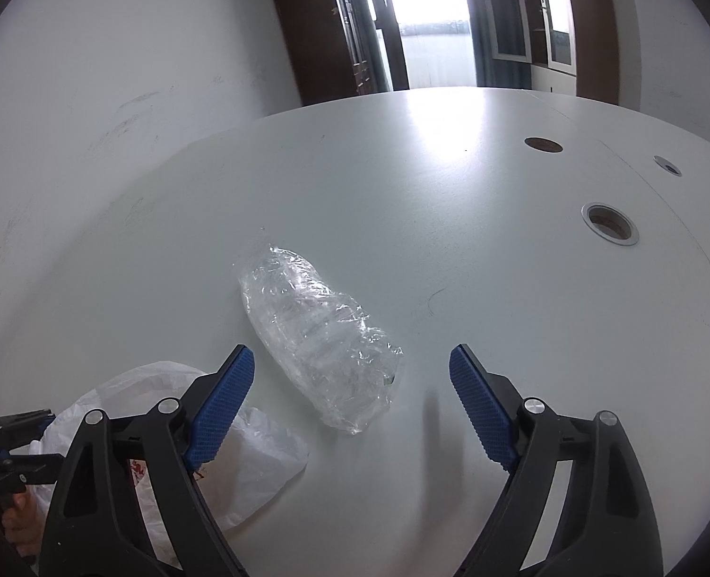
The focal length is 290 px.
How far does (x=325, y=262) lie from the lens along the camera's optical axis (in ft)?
0.722

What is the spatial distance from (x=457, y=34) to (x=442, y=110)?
278.9 cm

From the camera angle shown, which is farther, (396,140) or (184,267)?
(396,140)

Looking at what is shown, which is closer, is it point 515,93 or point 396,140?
point 396,140

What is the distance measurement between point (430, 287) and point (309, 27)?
2.194 m

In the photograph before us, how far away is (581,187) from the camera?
22.6 cm

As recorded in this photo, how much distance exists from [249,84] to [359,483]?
1774 millimetres

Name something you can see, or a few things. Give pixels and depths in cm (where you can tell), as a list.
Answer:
- white bag (240, 461)
- white wall (117, 92)
- bright doorway (429, 31): 198.6 cm
- clear crumpled plastic wrap (318, 340)

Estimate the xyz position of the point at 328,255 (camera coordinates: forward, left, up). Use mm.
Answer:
(225, 21, 26)

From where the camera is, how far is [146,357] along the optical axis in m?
0.186

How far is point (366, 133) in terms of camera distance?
0.416m

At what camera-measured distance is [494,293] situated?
16.9 cm

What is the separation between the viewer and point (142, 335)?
0.668ft

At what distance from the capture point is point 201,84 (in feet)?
3.023

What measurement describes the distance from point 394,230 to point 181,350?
191mm

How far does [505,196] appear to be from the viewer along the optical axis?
0.235 metres

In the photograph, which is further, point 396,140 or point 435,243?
point 396,140

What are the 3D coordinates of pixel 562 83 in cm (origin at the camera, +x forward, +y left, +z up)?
(124.7, -148.0, 141.1)
